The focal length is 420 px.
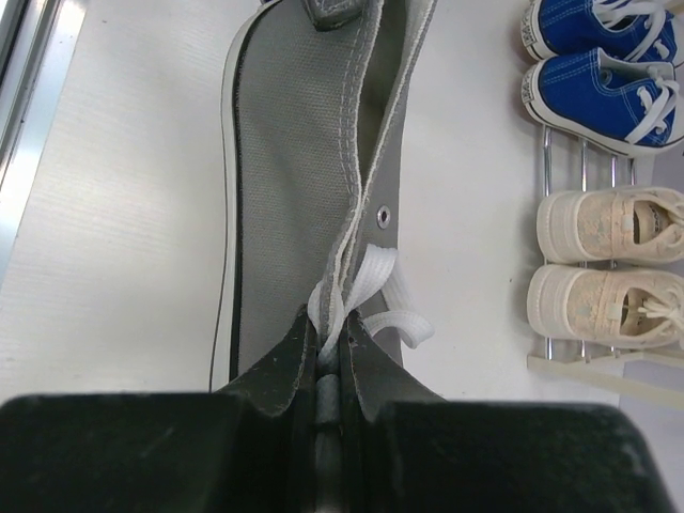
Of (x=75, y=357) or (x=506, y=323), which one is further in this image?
(x=506, y=323)

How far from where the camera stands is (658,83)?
1.450 ft

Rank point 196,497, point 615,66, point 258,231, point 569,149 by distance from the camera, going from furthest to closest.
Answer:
point 569,149 → point 615,66 → point 258,231 → point 196,497

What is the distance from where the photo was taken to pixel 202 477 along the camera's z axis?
0.03 metres

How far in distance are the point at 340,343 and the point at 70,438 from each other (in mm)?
78

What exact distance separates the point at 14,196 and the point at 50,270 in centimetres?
5.5

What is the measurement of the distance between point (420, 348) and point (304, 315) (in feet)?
1.05

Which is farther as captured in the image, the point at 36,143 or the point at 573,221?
the point at 573,221

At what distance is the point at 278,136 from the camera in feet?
0.44

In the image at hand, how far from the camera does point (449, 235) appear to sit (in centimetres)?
44.2

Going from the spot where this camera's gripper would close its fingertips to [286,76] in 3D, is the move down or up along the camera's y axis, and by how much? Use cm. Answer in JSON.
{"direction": "up", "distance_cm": 7.8}

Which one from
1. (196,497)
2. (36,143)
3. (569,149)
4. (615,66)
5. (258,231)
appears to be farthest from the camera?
(569,149)

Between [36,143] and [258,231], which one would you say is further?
[36,143]

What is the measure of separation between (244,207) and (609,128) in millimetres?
477

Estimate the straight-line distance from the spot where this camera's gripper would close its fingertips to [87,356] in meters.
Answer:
0.24

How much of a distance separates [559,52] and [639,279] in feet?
0.81

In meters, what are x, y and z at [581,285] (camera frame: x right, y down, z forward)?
(0.235, 0.025, 0.407)

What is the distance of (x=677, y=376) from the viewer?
0.51 m

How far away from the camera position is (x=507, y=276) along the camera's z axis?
478mm

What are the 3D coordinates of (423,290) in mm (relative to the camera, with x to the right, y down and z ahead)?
(84, 31, 428)

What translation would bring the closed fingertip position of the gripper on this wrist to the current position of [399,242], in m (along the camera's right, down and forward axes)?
(0.060, -0.038, 0.266)

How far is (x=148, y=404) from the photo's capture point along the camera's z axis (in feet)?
0.11

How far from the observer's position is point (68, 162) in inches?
11.63

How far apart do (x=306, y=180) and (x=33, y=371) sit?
10.69 inches

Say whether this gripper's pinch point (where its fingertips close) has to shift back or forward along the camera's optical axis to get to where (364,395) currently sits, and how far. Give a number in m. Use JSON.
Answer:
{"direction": "back", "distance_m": 0.076}

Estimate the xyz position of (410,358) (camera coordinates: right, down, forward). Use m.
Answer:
(0.069, 0.099, 0.420)

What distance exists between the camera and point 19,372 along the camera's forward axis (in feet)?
0.93
